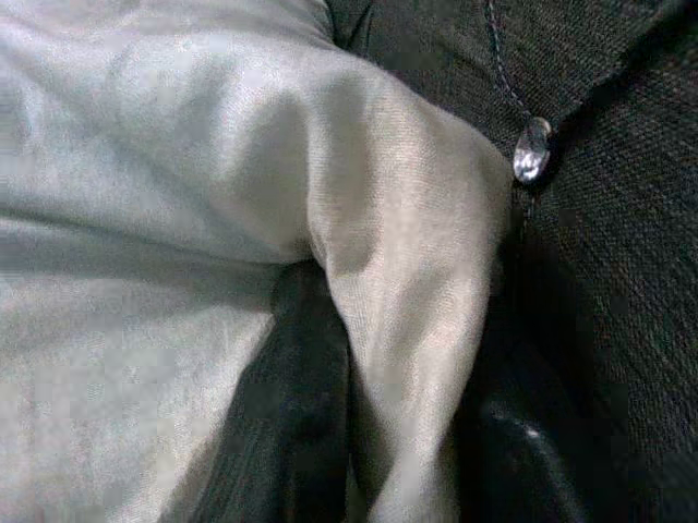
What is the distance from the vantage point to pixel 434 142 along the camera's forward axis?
0.06 m

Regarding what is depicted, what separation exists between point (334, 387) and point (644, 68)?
0.07 meters

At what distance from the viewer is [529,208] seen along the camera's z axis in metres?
0.09

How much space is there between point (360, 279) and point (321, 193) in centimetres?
1.4

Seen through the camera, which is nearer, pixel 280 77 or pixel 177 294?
pixel 280 77

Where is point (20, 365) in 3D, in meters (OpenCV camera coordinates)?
(-0.057, 0.019, 0.076)

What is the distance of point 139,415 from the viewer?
0.07 metres

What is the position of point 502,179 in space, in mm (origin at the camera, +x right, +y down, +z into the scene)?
(25, -13, 73)

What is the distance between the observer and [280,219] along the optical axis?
0.250 feet

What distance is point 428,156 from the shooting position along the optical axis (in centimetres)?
6.4

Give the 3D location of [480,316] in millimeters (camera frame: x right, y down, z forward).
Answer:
(18, 8, 61)

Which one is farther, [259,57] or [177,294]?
[177,294]

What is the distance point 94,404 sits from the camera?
75 mm

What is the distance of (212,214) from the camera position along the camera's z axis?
80 mm

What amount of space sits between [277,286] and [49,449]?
0.04 metres

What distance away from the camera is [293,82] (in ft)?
0.21

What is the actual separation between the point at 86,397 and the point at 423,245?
62 mm

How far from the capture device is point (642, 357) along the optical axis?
70 mm

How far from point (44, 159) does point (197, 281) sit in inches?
1.41
